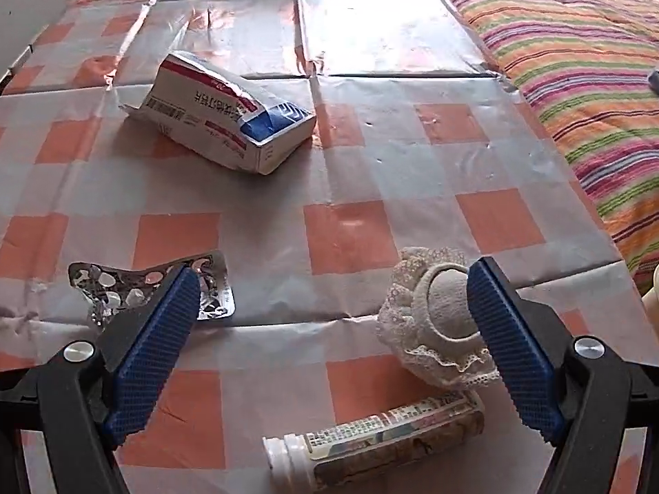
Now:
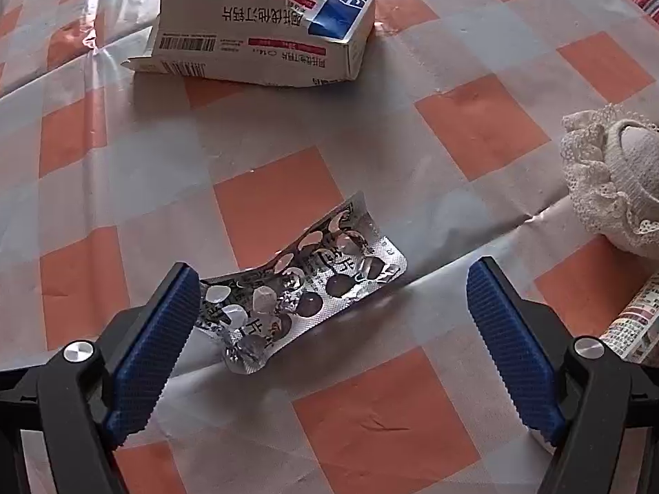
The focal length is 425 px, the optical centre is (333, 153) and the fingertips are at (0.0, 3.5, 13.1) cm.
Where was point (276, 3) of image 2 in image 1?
[229, 100]
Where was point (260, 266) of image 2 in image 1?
[135, 271]
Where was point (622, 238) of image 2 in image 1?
[398, 353]
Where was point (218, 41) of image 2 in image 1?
[185, 115]
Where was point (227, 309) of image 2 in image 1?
[110, 293]
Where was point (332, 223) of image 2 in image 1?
[195, 264]
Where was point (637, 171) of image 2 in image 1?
[431, 304]
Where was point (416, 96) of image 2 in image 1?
[308, 200]
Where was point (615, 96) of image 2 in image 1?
[490, 247]
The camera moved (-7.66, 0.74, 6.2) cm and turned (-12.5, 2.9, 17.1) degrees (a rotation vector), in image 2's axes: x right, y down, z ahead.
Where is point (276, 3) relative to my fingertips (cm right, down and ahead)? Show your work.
Match in image 1: (229, 100)
Lens distortion: small
Without the rotation = (229, 100) rotated by (12.5, -2.9, -17.1) degrees = (175, 41)
Parallax in x = 175 - 276 = -101 px
Pixels from centre = 175 - 333 = -158 px
Depth = (focal length * move right - pixels from centre * move ahead) / parallax = (425 * (-7.66) - (-158) * 6.2) / (-101) = (-3255.5 - (-979.6)) / (-101) = -2275.9 / (-101) = 22.5 cm
Right of the camera: about -3.2 cm
Down from the camera: about -8.4 cm
Offset = (right, down, depth) - fingertips = (-3.2, -8.4, 22.5) - (0.0, 3.5, 13.1) = (-3.2, -11.9, 9.4) cm
Between the fingers? no
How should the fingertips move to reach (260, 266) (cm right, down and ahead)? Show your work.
Match in image 1: (135, 271)
Lens distortion: too large to triangulate
Depth by eye: about 16.7 cm
Right of the camera: about -3.0 cm
Down from the camera: about 4.6 cm
Offset = (right, down, depth) - fingertips = (-3.0, 4.6, 16.7) - (0.0, 3.5, 13.1) = (-3.0, 1.1, 3.6) cm
Between the fingers? no
